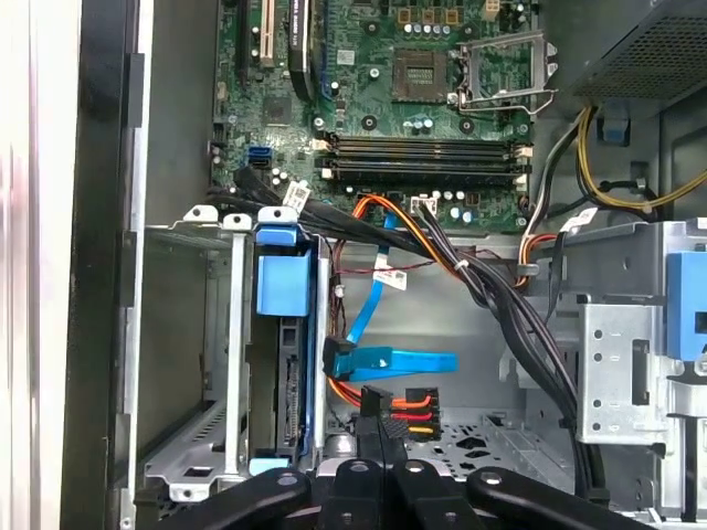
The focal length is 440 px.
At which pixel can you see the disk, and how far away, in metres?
(289, 377), 0.197 metres

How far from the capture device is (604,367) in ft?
0.616

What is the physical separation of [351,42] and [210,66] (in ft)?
0.359

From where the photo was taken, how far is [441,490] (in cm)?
10.2

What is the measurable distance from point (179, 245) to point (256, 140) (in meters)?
0.105

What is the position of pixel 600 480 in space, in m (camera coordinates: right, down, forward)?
(0.116, 0.098, 0.201)

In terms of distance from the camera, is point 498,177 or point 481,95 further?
point 481,95

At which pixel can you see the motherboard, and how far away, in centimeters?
(409, 99), 33.2 centimeters

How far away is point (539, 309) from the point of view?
281mm

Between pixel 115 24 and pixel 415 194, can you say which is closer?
pixel 115 24

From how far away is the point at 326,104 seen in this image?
33.5 centimetres

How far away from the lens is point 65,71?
1.162 ft

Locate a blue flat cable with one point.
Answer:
(389, 358)

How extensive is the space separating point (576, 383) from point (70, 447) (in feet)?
0.765

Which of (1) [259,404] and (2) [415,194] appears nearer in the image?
(1) [259,404]

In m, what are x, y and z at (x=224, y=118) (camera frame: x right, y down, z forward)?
(-0.096, -0.116, 0.334)

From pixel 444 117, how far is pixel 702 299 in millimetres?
215

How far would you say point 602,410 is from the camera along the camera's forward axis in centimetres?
18.7

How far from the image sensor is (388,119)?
0.335m

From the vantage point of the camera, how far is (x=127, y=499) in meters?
0.180

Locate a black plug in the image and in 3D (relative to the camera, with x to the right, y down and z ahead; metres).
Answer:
[375, 401], at (0.010, 0.051, 0.171)
